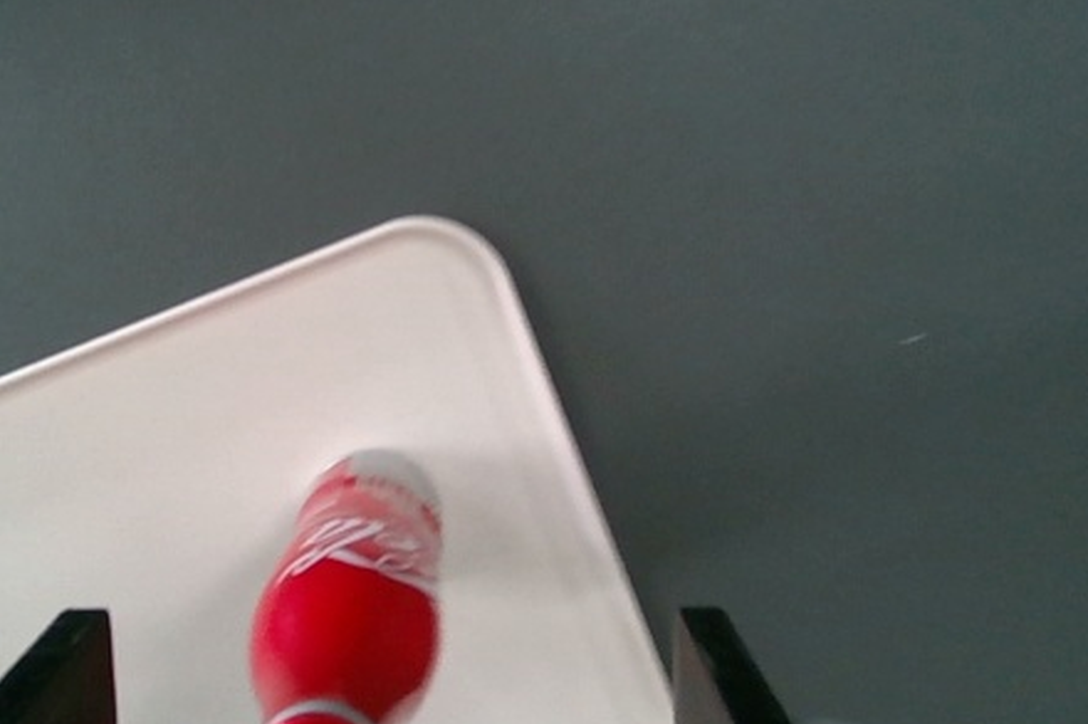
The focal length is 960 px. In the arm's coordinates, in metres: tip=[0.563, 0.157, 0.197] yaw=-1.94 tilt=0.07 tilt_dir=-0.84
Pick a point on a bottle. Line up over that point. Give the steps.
Bottle: at (340, 658)
Going straight down, the gripper lands at: (405, 402)
Error right in the picture ~ -0.014 m
Error up in the picture ~ -0.034 m
Picture right, in the arm's axes = (cos(yaw), sin(yaw)) = (cos(-1.94), sin(-1.94)) = (-0.361, -0.933)
Picture up, in the arm's axes = (-sin(yaw), cos(yaw)) = (0.933, -0.361)
Move = error right * picture right + error up * picture up = -0.014 * (-0.361, -0.933) + (-0.034) * (0.933, -0.361) = (-0.027, 0.025) m
Goal = tip + move = (0.563, 0.157) + (-0.027, 0.025) = (0.536, 0.182) m
Length of the move = sqrt((-0.027)**2 + 0.025**2) = 0.037 m
Lined up already (within 0.02 m)? 0.037 >= 0.02, so no
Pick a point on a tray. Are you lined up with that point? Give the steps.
Tray: at (16, 520)
Going straight down, the gripper lands at: (405, 402)
Error right in the picture ~ -0.150 m
Error up in the picture ~ -0.042 m
Picture right, in the arm's axes = (cos(yaw), sin(yaw)) = (cos(-1.94), sin(-1.94)) = (-0.361, -0.933)
Picture up, in the arm's axes = (-sin(yaw), cos(yaw)) = (0.933, -0.361)
Move = error right * picture right + error up * picture up = -0.150 * (-0.361, -0.933) + (-0.042) * (0.933, -0.361) = (0.015, 0.155) m
Goal = tip + move = (0.563, 0.157) + (0.015, 0.155) = (0.578, 0.312) m
Length of the move = sqrt(0.015**2 + 0.155**2) = 0.156 m
Lined up (within 0.02 m)? 0.156 >= 0.02, so no
